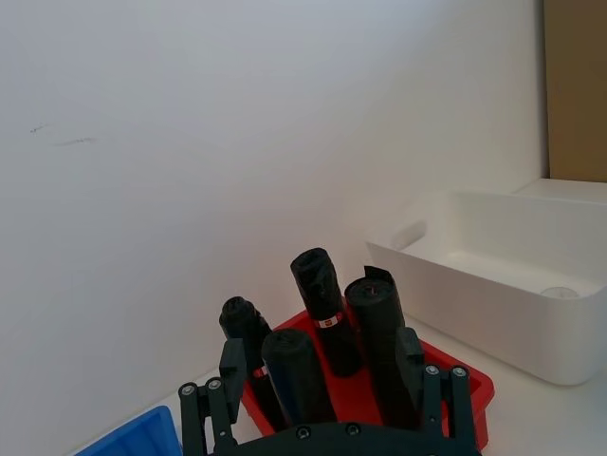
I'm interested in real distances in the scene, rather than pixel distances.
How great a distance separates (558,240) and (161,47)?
1.811 ft

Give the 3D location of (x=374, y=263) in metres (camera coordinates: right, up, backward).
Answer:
(0.097, -0.058, -0.529)

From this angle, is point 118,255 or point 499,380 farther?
point 118,255

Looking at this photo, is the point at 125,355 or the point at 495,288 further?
the point at 125,355

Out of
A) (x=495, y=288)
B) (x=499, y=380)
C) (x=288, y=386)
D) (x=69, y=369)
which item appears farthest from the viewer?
(x=69, y=369)

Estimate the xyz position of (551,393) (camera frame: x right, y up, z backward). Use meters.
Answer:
(0.238, -0.165, -0.359)

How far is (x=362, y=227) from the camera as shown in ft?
2.056

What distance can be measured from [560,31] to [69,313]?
936 mm

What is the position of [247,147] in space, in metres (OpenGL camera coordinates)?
(-0.079, 0.101, -0.506)

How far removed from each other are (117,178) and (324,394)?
334mm

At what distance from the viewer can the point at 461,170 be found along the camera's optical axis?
0.716 meters

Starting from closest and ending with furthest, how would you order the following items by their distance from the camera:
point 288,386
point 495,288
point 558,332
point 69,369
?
point 288,386
point 558,332
point 495,288
point 69,369

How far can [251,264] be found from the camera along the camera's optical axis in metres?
0.540

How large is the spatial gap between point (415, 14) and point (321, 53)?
19.5 cm

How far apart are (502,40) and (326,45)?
0.392 metres

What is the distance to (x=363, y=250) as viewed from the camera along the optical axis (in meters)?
0.635

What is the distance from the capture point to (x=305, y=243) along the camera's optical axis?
578 millimetres

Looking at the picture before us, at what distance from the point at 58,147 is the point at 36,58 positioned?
91 millimetres

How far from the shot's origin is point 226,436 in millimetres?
141

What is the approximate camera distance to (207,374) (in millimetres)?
535

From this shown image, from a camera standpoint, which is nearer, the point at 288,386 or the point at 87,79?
the point at 288,386

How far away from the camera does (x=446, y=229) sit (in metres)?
0.618

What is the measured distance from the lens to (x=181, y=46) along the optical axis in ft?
1.465
